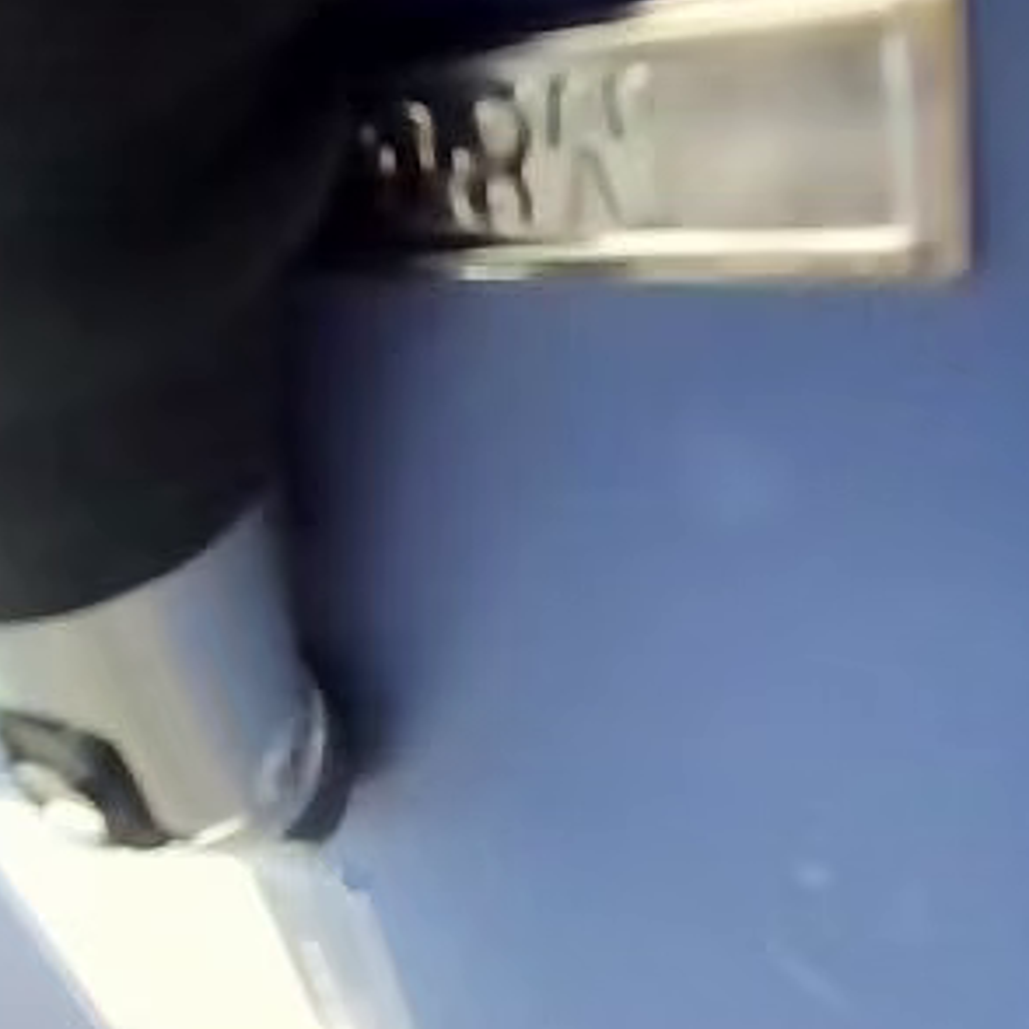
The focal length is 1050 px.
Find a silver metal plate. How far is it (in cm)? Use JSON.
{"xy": [764, 127], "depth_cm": 6.6}
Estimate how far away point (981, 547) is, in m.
0.067
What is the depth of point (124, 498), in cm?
7.6
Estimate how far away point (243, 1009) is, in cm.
14.7
